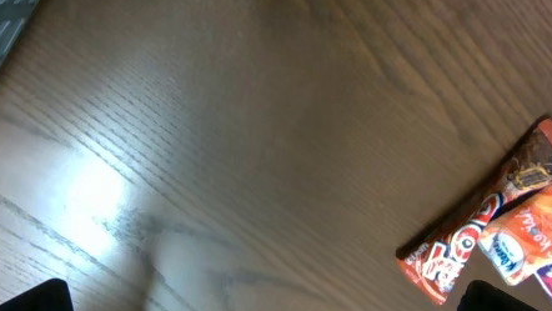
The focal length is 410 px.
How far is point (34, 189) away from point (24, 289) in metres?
0.09

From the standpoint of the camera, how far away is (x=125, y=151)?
0.30 meters

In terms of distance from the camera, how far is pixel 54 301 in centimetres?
8.8

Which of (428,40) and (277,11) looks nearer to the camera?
(277,11)

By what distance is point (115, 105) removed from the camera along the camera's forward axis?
0.29 m

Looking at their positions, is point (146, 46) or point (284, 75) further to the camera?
point (284, 75)

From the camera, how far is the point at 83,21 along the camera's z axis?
0.27 m

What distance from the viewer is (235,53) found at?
0.30 m

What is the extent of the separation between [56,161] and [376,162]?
0.822ft

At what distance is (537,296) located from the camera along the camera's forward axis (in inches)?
16.02

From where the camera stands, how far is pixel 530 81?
0.34 metres

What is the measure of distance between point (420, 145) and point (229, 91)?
16.3 centimetres

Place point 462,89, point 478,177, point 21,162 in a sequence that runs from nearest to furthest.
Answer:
point 21,162 < point 462,89 < point 478,177

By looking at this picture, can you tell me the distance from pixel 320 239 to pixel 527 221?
0.17 metres

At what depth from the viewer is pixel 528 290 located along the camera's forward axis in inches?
15.85

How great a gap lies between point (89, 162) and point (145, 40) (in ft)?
0.33

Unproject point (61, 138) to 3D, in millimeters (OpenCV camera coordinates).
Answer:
(-158, -13, 294)

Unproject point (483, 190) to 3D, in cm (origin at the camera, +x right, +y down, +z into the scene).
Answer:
(17.7, 3.0, 35.0)

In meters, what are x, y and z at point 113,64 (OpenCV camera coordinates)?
(-0.116, -0.065, 0.285)

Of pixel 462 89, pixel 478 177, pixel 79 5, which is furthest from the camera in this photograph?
pixel 478 177

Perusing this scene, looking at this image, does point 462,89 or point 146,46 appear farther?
point 462,89

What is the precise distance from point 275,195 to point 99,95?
0.15 m

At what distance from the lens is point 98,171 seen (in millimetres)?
305
